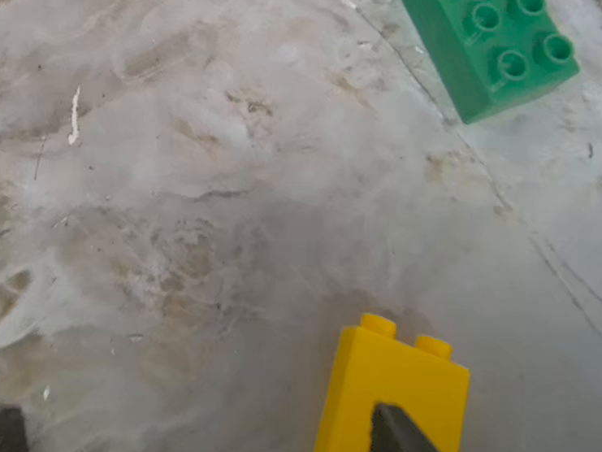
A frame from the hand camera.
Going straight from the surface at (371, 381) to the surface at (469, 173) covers 3 inches.
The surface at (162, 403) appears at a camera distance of 6 inches.
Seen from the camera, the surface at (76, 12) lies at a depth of 7 inches.
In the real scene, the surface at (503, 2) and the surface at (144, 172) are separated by 5 inches, point to point.
